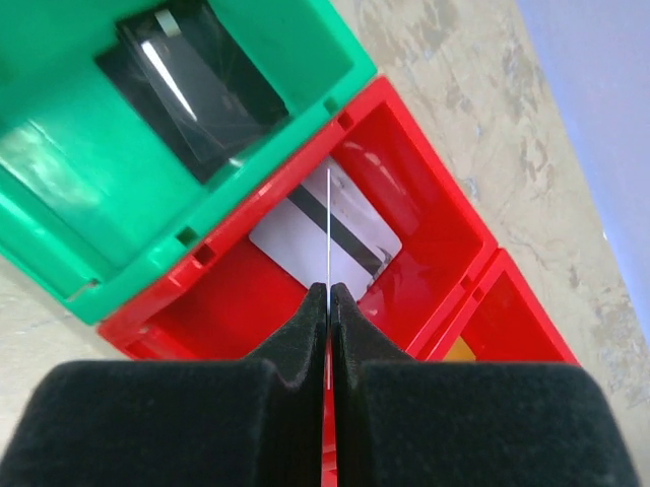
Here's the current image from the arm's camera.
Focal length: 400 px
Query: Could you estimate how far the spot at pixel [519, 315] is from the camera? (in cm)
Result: Approximately 26.3 cm.
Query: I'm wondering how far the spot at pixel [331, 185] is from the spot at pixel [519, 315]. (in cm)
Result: Approximately 15.1 cm.
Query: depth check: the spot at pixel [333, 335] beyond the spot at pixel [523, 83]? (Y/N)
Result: N.
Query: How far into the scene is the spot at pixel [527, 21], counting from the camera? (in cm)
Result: Approximately 35.8 cm.
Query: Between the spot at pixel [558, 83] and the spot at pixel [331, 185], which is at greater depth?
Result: The spot at pixel [558, 83].
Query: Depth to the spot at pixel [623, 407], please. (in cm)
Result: Approximately 43.2 cm.
